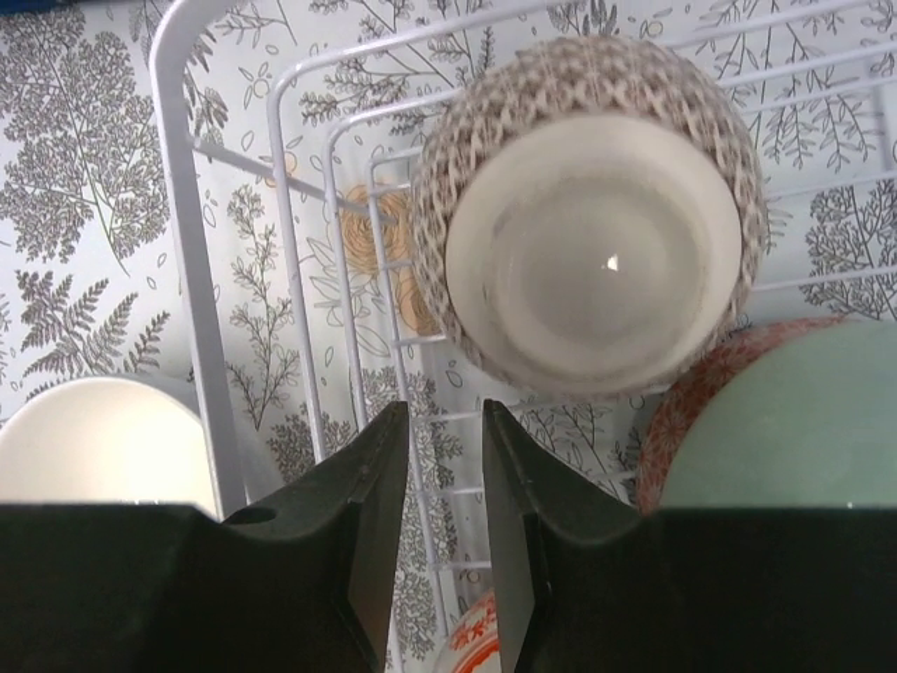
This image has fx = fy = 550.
Which way must you shift to be aligned with the grey bowl at (587, 239): left or right?
right
Tool tip moves 5 cm along its heading. Still short of the grey bowl at (587, 239) afterwards?
No.
